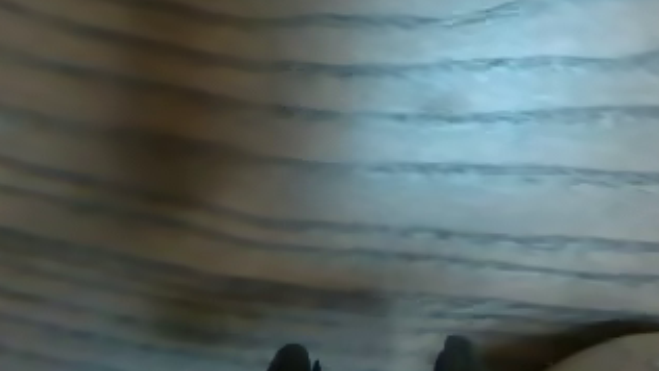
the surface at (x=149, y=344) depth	11.6 centimeters.
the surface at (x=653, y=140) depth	11.3 centimeters.
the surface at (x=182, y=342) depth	11.6 centimeters.
